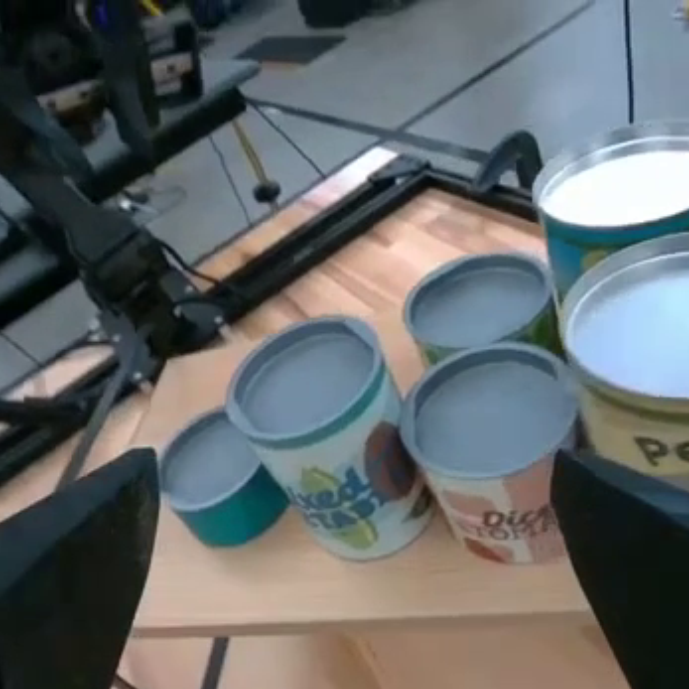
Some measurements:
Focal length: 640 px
What's the spacing between the jaw tips and the cans in cm? 12.1 centimetres in a straight line.
